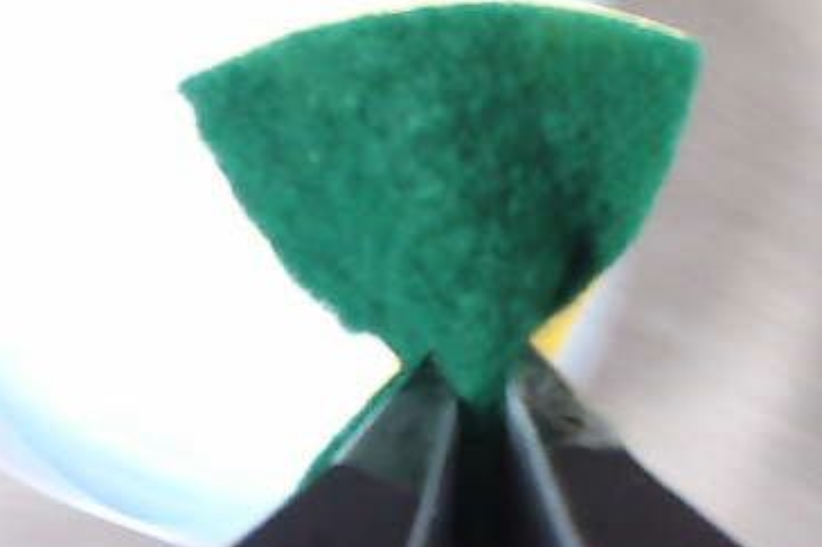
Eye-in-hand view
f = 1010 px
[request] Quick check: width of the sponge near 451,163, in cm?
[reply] 4.9 cm.
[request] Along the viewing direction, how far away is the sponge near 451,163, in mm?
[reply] 125 mm.
